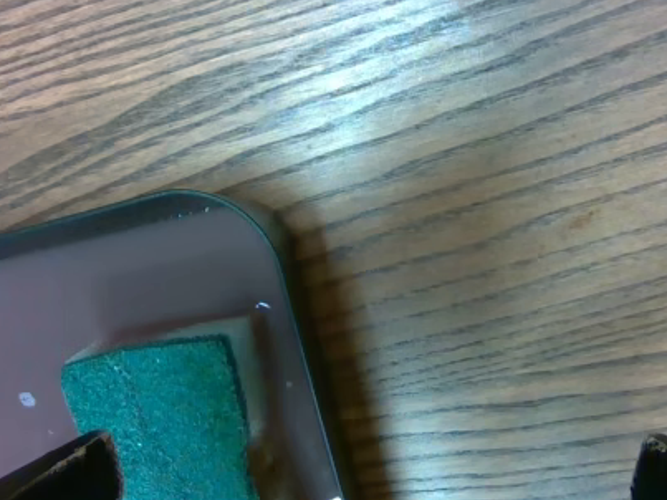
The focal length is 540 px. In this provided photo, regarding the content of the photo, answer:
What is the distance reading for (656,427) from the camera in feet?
0.568

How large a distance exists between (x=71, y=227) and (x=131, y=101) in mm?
45

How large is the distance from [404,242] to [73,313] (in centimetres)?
11.8

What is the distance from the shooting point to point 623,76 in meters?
0.153

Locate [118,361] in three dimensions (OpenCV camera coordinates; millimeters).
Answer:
(-63, 33, 163)

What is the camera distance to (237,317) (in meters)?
0.185

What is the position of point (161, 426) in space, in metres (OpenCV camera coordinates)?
(-0.051, 0.053, 0.164)

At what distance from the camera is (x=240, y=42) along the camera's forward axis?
0.169 m

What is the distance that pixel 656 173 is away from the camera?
157 millimetres

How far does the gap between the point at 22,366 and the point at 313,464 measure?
4.39 inches

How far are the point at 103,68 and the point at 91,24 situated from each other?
0.014 m

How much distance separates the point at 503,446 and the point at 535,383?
1.03 inches

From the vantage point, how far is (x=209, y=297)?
18.5cm

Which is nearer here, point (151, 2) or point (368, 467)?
point (151, 2)

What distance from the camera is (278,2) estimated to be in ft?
0.541

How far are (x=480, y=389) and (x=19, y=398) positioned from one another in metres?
0.168

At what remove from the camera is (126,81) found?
17.7cm

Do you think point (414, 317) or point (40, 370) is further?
point (40, 370)

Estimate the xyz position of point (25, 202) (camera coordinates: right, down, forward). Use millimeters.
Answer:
(-105, -16, 191)

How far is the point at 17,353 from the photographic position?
20.1 centimetres
